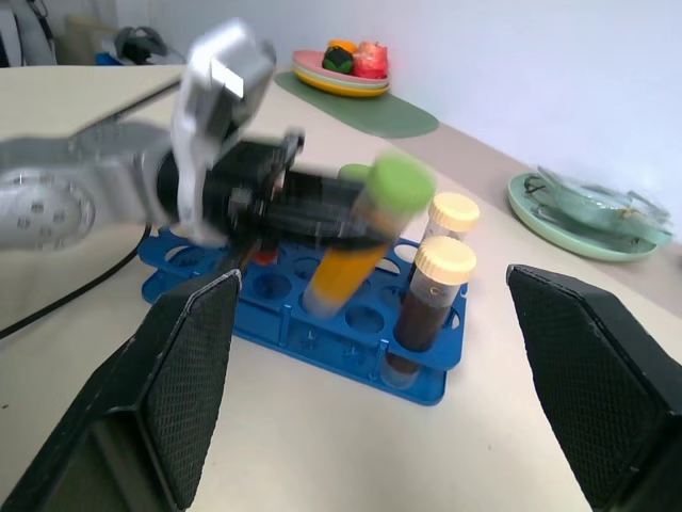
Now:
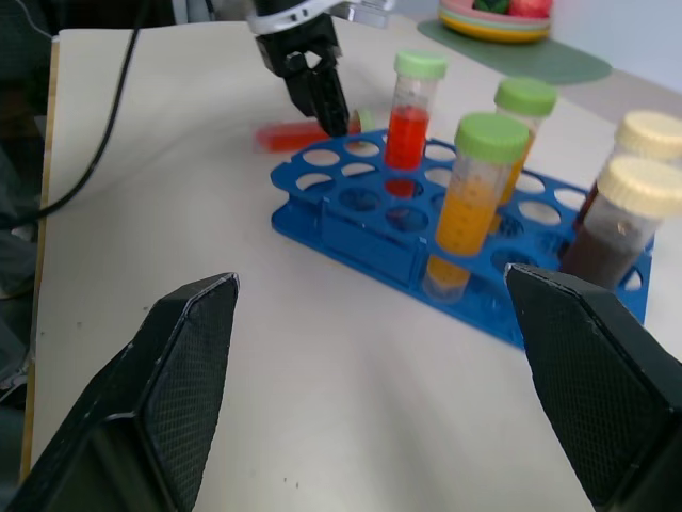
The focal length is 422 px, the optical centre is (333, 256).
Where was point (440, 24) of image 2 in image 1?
[294, 76]
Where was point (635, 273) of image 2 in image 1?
[455, 315]
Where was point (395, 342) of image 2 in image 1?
[271, 399]
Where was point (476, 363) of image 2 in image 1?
[341, 406]
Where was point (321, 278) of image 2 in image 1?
hidden
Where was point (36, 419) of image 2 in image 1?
out of view
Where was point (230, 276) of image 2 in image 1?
on the gripper
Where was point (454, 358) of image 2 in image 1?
[322, 406]
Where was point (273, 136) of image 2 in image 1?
hidden
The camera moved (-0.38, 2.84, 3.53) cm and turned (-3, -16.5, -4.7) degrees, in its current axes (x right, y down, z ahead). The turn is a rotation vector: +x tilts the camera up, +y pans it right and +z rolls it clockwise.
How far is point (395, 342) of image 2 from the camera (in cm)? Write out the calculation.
Same point in image 1: (271, 399)
Lens distortion: small
Without the rotation = (271, 399) rotated by (3, 16.5, 4.7) degrees = (383, 374)
Disparity in y = 374 - 342 = 32 px
Pixels from centre = 374 - 256 = 118 px
Depth = (focal length * move down - pixels from centre * move ahead) / disparity = (422 * 2.84 - 118 * 3.53) / 32 = (1198.48 - 416.54) / 32 = 781.94 / 32 = 24.4 cm
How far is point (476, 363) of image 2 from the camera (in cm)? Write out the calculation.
Same point in image 1: (341, 406)
Lens distortion: small
Without the rotation = (341, 406) rotated by (3, 16.5, 4.7) degrees = (453, 393)
Disparity in y = 393 - 363 = 30 px
Pixels from centre = 393 - 256 = 137 px
Depth = (focal length * move down - pixels from centre * move ahead) / disparity = (422 * 2.84 - 137 * 3.53) / 30 = (1198.48 - 483.61) / 30 = 714.87 / 30 = 23.8 cm
